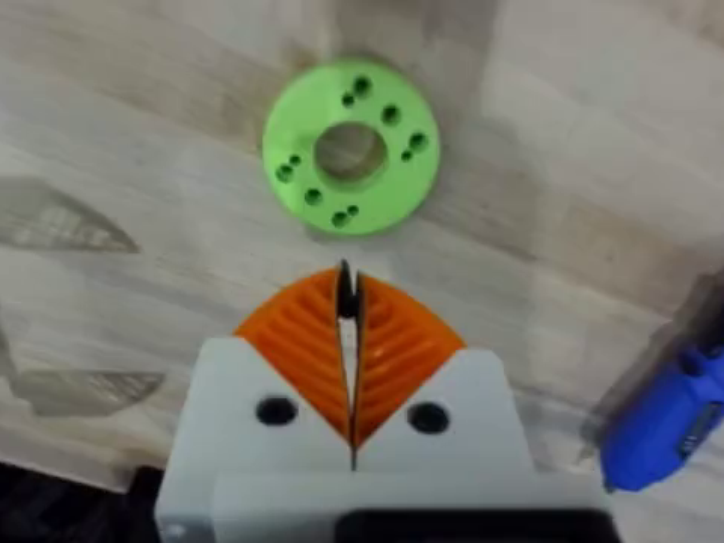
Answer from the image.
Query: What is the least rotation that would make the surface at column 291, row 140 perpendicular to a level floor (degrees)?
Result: 86°
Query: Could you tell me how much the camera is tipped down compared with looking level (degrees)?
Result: 57°
